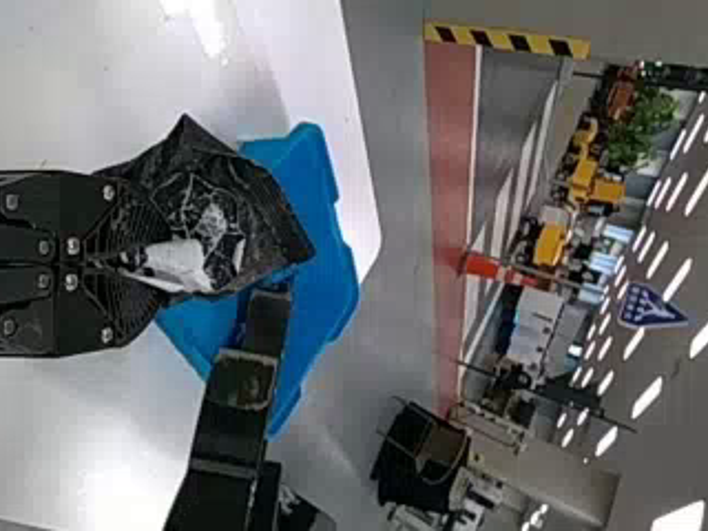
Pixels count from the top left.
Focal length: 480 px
Query: How far is the point at 549,487 from me, looking through this camera?
Result: roughly 6.79 metres
Query: Could you estimate how far the point at 23,78 is from the camera?
Result: roughly 0.28 metres
Query: What's the range from the camera to the point at 295,501?
Result: roughly 2.57 metres
